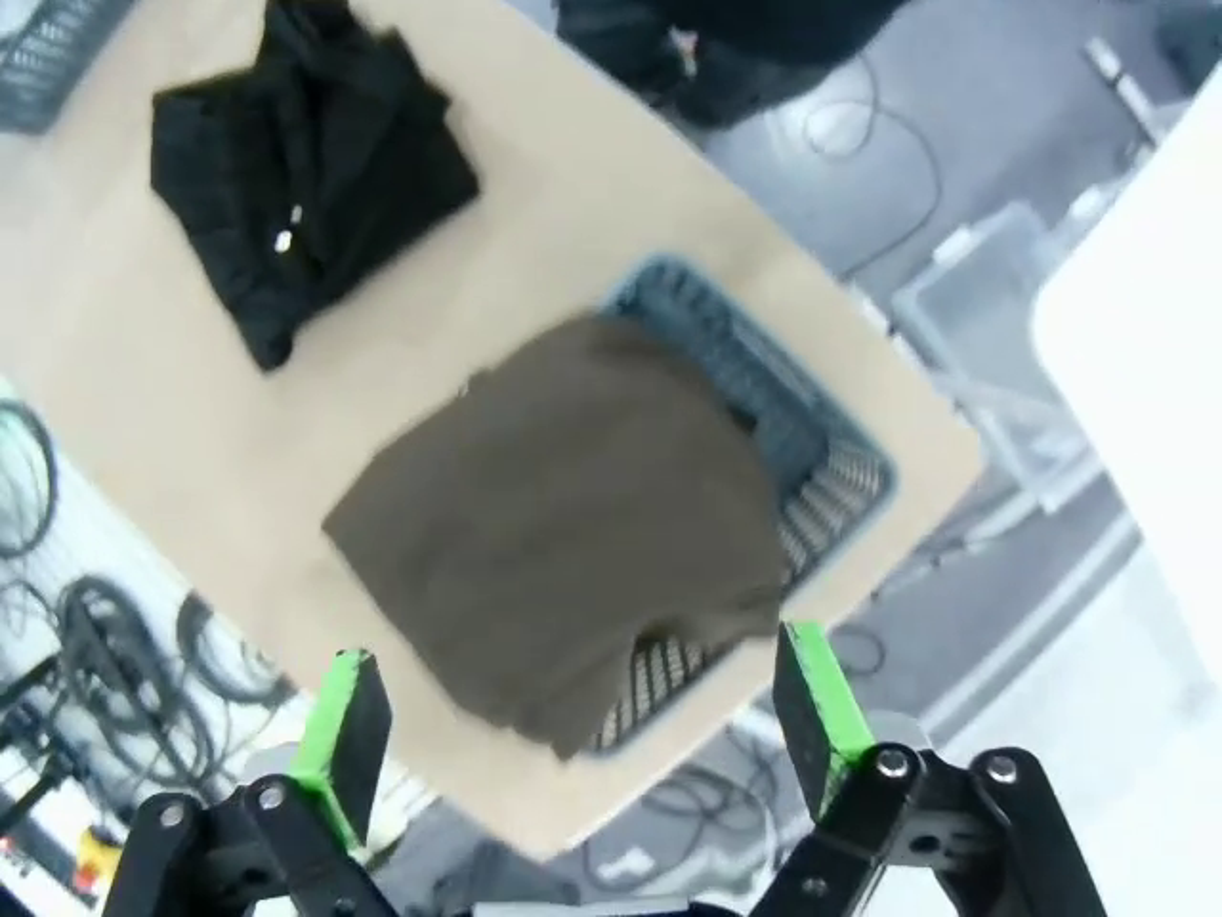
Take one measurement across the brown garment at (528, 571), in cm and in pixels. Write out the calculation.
Actual span ≈ 22.8 cm
Opposite edges: (416, 650), (735, 427)
Span in pixels = √((735 − 416)² + (650 − 427)²) = 389 px
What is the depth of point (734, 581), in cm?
35.4
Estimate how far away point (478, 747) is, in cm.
62.0
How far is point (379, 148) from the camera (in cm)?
43.0
